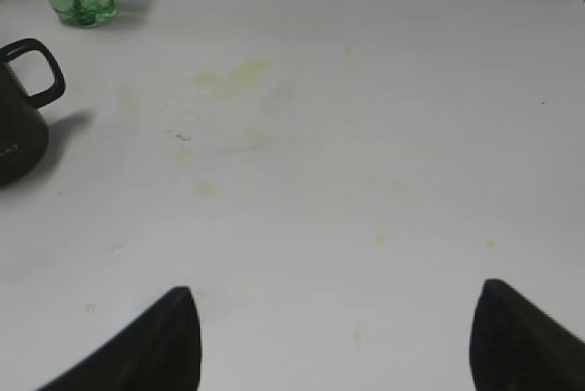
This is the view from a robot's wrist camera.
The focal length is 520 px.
Distance from the claw tips to the handle is estimated at 38 cm.
Depth-wise, along the approach, the black mug lies in front of the fingers by 29 cm.
Laterally, the black mug lies away from the gripper tips by 23 cm to the left.
